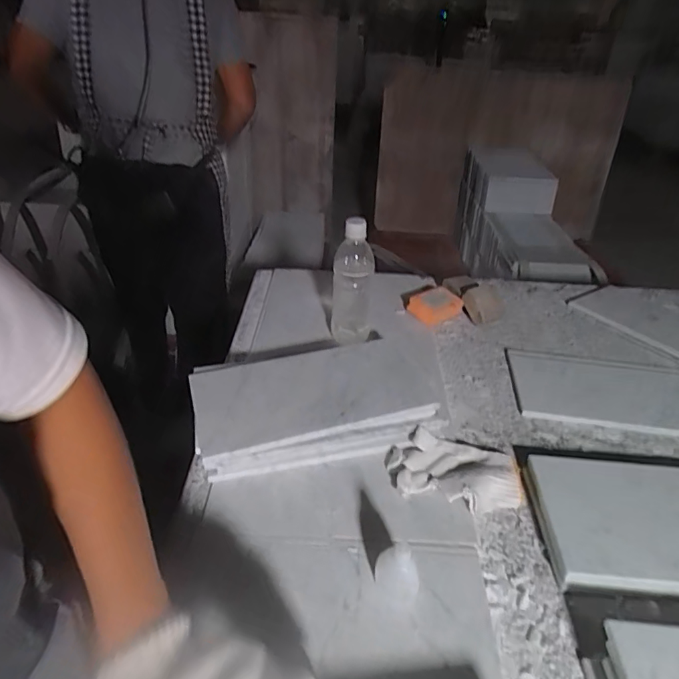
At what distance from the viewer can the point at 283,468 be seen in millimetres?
598

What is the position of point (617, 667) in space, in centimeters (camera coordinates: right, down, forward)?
(23.6, 27.8, 40.7)

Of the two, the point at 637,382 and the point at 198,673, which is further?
the point at 637,382

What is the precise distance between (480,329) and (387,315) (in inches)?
6.66

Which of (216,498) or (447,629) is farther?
(216,498)

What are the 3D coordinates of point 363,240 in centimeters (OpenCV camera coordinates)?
(3.6, -15.0, 72.6)

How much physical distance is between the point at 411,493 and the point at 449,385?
227 mm

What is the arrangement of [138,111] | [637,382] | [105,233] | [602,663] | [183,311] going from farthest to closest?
[183,311] → [105,233] → [138,111] → [637,382] → [602,663]

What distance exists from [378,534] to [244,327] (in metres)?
0.47

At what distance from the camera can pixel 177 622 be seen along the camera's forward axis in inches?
12.85

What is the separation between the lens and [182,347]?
166.4 cm

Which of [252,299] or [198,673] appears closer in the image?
[198,673]

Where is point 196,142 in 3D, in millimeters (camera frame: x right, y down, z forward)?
(-369, -508, 1235)

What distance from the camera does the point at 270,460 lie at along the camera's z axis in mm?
584

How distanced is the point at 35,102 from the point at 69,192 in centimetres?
37.3

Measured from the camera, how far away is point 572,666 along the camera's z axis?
44.3 centimetres

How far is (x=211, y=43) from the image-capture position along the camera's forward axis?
118.4 cm

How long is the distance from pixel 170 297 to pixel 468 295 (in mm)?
958

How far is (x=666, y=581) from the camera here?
0.49 metres

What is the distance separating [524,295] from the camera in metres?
1.00

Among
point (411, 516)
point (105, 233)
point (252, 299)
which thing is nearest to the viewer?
point (411, 516)

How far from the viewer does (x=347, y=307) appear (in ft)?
2.66

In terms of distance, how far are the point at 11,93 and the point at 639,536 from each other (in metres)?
1.71
